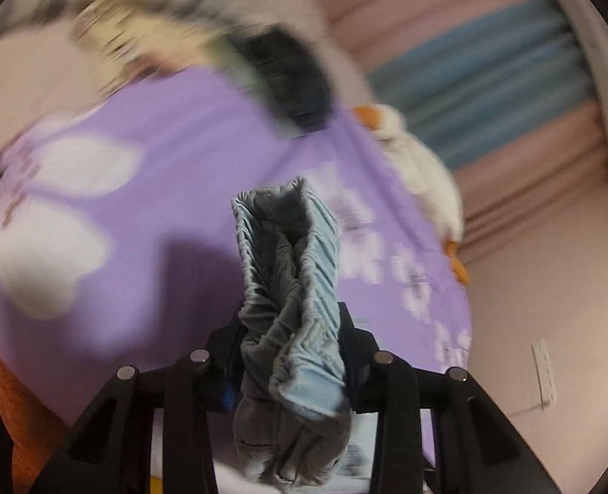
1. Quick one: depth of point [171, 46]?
Along the camera's viewing axis, point [171, 46] is 0.235 m out.
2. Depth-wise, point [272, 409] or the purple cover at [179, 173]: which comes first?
Of the two, point [272, 409] and the purple cover at [179, 173], the one nearest the camera is point [272, 409].
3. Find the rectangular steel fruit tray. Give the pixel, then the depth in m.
I can't see the rectangular steel fruit tray here.
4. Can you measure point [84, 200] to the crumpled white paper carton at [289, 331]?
I can't tell, because I don't see any crumpled white paper carton.
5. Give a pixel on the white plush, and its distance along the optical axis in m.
[424, 181], 0.807 m
